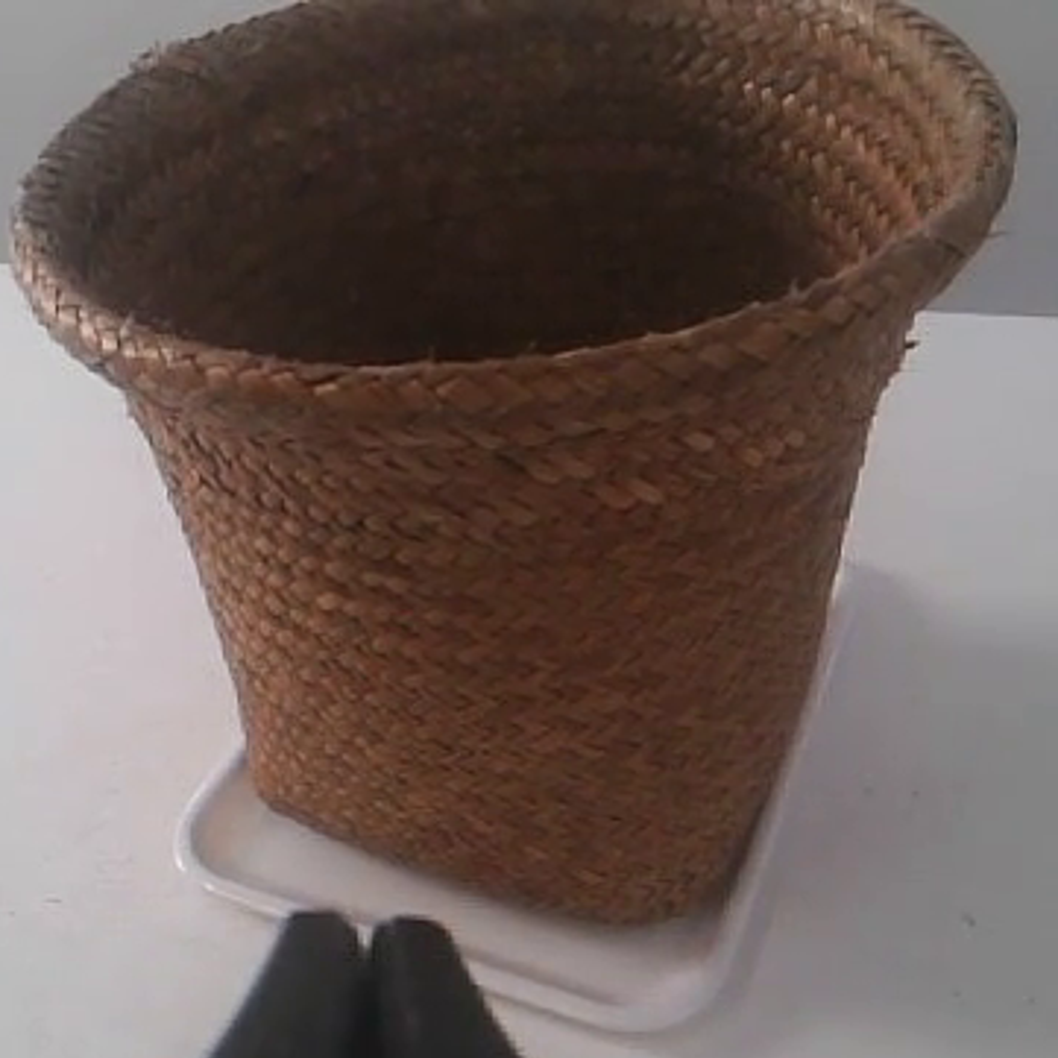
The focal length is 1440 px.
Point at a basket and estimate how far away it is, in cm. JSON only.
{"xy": [493, 309], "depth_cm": 54.2}
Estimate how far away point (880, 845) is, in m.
0.48
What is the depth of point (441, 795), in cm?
43.5
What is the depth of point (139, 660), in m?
0.60
